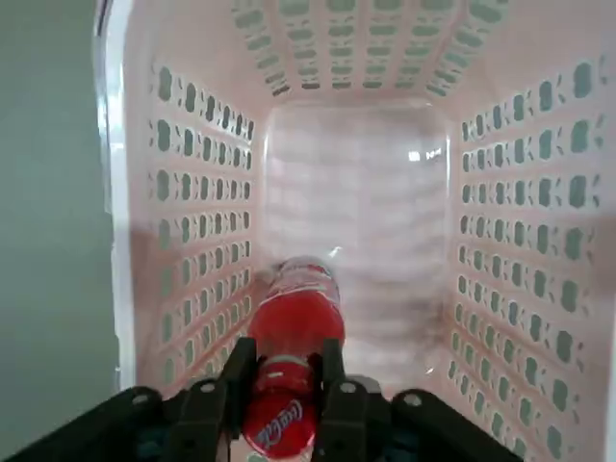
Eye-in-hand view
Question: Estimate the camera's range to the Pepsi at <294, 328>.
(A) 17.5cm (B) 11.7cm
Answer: A

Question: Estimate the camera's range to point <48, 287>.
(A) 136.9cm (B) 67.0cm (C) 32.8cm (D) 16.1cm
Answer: C

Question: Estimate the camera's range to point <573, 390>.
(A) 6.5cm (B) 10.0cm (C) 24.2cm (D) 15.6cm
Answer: D

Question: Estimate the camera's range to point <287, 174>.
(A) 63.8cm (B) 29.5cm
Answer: B

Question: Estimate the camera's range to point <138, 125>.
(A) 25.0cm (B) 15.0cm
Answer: B

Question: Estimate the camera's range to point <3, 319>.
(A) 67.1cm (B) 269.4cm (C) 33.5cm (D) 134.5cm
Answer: C

